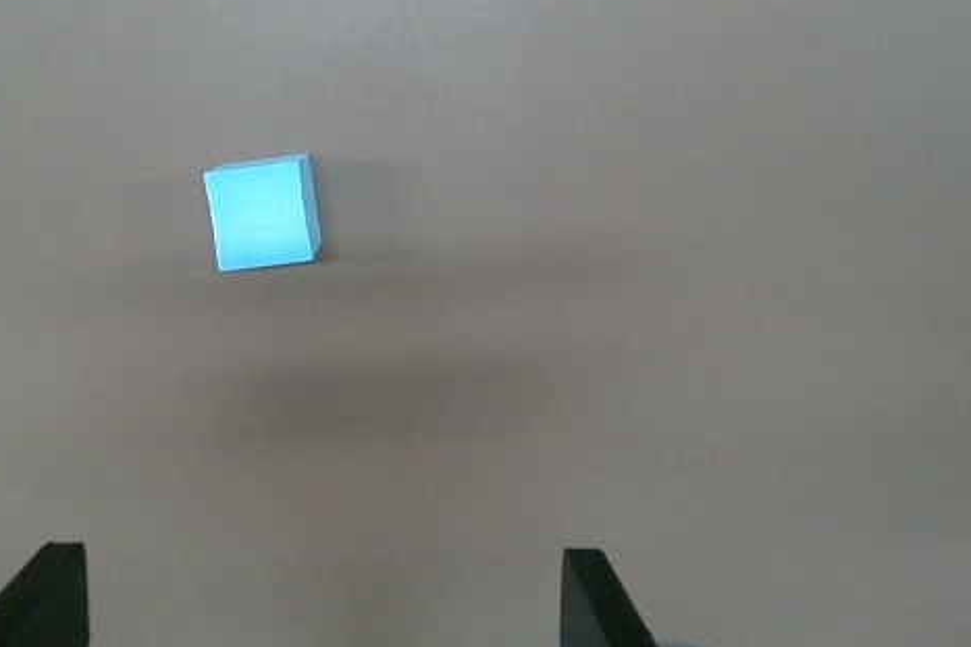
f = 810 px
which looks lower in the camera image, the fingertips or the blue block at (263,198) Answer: The fingertips.
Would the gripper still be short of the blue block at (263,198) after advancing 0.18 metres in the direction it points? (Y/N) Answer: Y.
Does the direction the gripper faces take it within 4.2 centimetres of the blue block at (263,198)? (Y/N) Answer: N.
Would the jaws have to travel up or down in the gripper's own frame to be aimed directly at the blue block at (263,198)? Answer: Up.
